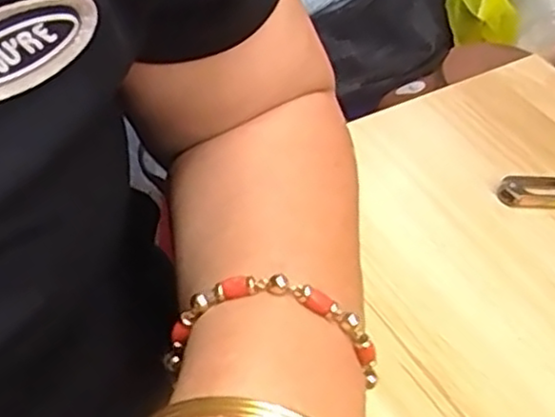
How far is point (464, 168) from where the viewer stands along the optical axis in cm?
41.1

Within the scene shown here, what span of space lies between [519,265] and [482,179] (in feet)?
0.195

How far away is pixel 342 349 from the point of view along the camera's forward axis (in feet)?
0.676

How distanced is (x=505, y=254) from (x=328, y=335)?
0.646ft

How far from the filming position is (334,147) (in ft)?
0.912

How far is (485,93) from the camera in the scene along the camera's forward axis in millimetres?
457

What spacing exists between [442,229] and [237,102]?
0.167 m

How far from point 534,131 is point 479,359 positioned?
0.169m

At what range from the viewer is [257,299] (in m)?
0.201

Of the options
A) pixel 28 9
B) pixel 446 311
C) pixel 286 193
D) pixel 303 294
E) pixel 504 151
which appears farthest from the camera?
pixel 504 151

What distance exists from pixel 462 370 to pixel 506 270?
68mm

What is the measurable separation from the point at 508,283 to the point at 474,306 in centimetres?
2.5

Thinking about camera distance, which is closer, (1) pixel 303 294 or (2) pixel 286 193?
(1) pixel 303 294

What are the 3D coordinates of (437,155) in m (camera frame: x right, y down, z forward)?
(0.093, -0.031, 0.419)

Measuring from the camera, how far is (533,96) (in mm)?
462

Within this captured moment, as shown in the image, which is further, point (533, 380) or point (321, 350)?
point (533, 380)

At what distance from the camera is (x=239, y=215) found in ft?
0.770

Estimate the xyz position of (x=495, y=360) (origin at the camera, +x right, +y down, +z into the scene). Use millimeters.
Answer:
(99, 69, 327)

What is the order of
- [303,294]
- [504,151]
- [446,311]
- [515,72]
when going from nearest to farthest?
[303,294]
[446,311]
[504,151]
[515,72]

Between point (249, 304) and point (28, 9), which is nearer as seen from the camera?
point (28, 9)

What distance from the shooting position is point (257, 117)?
10.28 inches

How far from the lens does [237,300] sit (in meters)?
0.201

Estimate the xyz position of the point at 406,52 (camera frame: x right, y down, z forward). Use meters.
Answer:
(0.116, -0.140, 0.641)
